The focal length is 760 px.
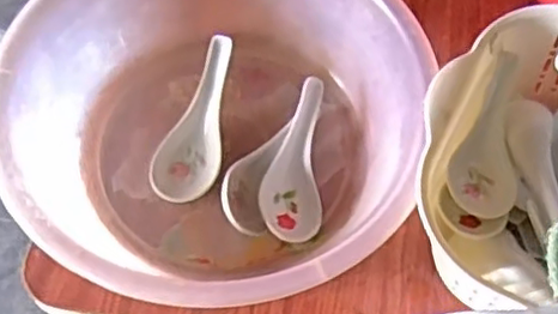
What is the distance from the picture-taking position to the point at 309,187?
53.6 cm

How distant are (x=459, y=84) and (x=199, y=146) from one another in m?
0.194

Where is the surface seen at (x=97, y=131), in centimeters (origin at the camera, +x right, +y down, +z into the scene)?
(-13.3, -1.9, 56.9)

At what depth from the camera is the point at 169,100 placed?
1.913 ft

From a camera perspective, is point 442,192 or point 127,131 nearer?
point 442,192

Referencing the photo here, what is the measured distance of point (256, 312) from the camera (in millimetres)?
505

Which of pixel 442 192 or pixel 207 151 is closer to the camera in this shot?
pixel 442 192

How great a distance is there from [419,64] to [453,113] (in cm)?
5.2

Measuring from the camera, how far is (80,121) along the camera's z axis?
22.16 inches

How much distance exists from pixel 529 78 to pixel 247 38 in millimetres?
222

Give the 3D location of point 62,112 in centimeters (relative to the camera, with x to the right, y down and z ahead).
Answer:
(-15.1, -3.2, 54.5)

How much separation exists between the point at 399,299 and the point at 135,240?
183 mm

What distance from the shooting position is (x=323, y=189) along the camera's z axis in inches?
21.38

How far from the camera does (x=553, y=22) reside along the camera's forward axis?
0.513 metres

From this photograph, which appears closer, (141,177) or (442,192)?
(442,192)

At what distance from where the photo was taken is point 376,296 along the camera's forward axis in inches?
20.09

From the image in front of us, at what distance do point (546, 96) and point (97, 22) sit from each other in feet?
1.100

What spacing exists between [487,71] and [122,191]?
10.51 inches

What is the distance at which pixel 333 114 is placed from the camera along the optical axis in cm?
58.0

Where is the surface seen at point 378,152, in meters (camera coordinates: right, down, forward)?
(0.071, -0.003, 0.539)

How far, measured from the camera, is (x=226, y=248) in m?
0.528
